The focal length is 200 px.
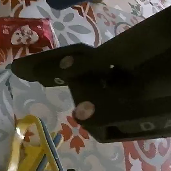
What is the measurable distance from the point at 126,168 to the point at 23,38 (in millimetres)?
137

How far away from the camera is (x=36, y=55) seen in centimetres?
10.3

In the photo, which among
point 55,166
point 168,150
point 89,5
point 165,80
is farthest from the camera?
point 89,5

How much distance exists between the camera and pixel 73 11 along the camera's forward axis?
205mm

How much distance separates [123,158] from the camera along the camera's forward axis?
165mm

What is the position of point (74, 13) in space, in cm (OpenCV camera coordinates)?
(-0.7, -7.8, 20.5)

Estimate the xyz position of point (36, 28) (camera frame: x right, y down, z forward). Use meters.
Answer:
(-0.036, -0.045, 0.149)

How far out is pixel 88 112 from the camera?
66 mm

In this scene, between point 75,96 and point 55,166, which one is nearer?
point 75,96

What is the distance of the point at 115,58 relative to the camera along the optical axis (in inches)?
2.97

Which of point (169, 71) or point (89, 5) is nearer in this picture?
point (169, 71)

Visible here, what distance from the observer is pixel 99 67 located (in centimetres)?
7.8

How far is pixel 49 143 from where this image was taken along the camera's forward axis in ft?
0.364

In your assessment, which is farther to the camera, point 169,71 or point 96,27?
point 96,27

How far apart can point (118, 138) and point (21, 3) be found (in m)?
0.162

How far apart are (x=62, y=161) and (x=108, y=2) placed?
0.664 ft

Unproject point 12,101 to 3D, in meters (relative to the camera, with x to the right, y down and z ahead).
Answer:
(-0.052, 0.011, 0.136)

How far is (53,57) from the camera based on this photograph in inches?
3.74

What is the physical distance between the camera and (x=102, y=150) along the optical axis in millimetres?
157

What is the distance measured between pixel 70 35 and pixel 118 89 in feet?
0.431

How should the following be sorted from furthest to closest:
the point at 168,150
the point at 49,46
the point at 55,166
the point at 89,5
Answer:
the point at 89,5, the point at 168,150, the point at 49,46, the point at 55,166

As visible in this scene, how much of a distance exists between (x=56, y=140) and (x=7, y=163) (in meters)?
0.038

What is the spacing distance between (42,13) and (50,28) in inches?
1.26
